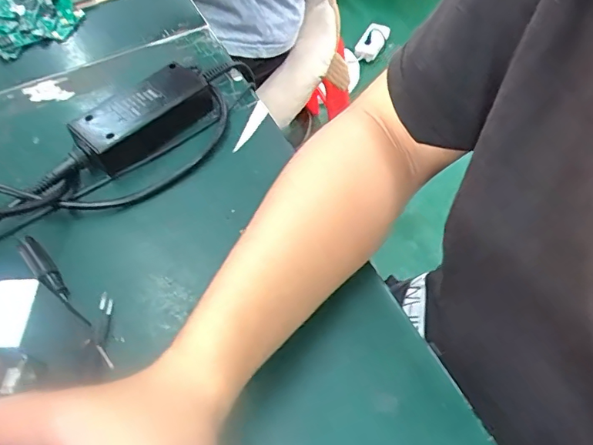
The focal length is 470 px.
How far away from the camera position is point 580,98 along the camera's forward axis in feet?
0.73

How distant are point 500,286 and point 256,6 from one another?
25.11 inches

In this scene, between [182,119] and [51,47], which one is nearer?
[182,119]

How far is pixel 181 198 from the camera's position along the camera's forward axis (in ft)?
1.26

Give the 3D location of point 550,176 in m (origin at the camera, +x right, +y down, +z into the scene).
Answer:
(0.132, -0.024, 0.245)

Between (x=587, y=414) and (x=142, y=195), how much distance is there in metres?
0.34

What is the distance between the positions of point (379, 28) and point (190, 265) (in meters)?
1.50

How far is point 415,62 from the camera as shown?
11.91 inches

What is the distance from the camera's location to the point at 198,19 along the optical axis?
20.32 inches

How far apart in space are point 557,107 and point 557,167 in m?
0.03

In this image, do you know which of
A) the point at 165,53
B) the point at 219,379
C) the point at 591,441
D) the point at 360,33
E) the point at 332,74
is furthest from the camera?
the point at 360,33

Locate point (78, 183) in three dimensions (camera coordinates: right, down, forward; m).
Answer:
(-0.180, -0.032, 0.390)

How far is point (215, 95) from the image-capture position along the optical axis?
445mm

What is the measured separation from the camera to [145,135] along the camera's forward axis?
0.40 metres

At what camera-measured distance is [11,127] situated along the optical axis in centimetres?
43.8

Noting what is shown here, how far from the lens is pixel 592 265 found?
0.24 meters

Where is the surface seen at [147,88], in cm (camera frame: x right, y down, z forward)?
(-13.1, -11.8, 41.5)

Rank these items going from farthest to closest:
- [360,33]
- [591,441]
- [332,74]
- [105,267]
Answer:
[360,33] > [332,74] > [105,267] > [591,441]

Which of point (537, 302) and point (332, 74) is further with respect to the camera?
point (332, 74)

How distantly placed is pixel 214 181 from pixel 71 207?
114 millimetres

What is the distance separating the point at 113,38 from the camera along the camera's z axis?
553 mm

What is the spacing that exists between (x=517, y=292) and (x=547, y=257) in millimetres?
35

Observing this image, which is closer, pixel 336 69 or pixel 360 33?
pixel 336 69
